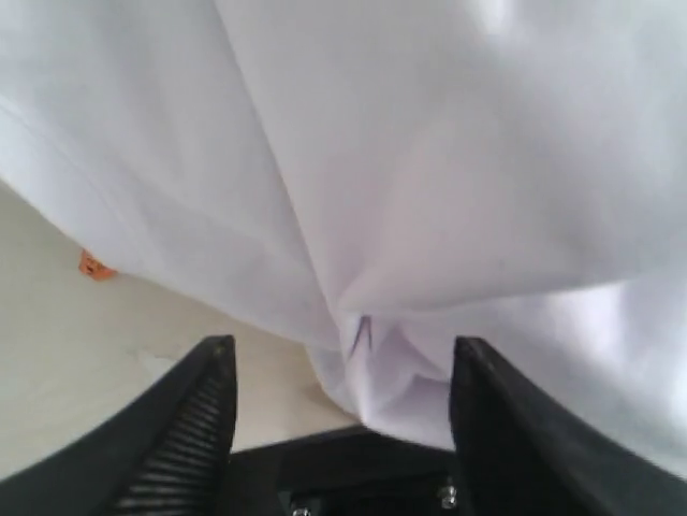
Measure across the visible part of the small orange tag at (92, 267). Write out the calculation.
True span ≈ 1.6 cm
Opposite edges: (80, 259), (109, 279)
Span in the image = √((109 − 80)² + (279 − 259)²) = 35 px
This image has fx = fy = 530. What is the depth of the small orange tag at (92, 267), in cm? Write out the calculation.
Distance = focal length × true span ÷ span in the image = 530 × 1.6 ÷ 35 = 24.2 cm
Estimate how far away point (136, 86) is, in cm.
20.6
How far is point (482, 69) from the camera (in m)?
0.187
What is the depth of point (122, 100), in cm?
20.9
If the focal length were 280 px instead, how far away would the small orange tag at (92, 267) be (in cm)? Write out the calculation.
Distance = focal length × true span ÷ span in the image = 280 × 1.6 ÷ 35 = 12.8 cm
